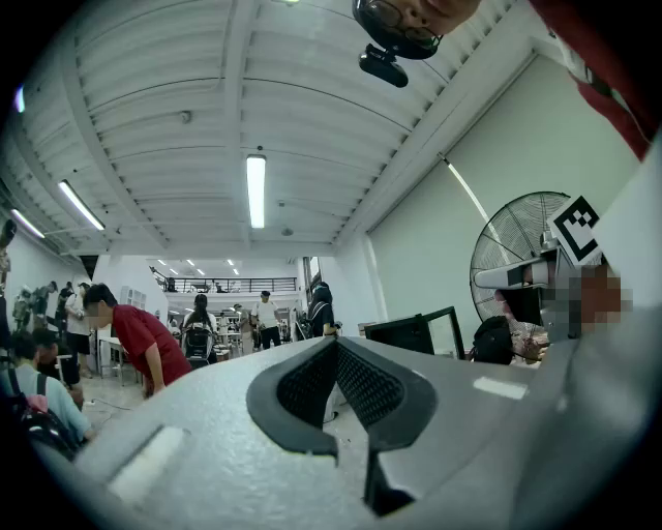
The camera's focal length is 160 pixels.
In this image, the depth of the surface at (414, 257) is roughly 1958 millimeters.
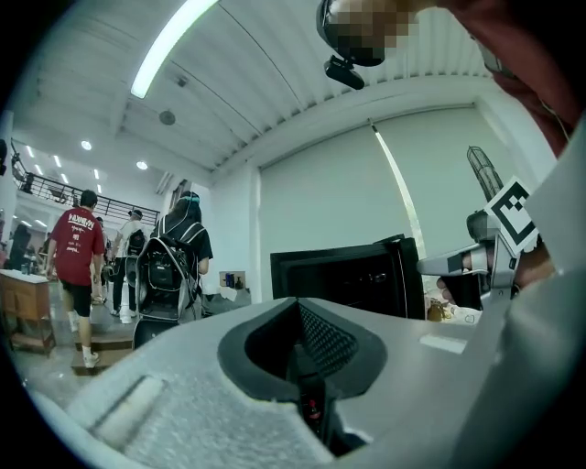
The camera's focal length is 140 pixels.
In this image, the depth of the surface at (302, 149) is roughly 1810 millimeters.
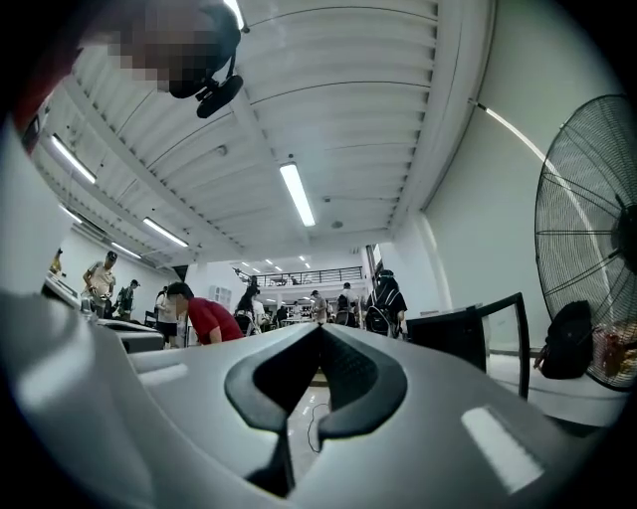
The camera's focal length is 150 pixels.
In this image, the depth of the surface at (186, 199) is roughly 2064 millimeters.
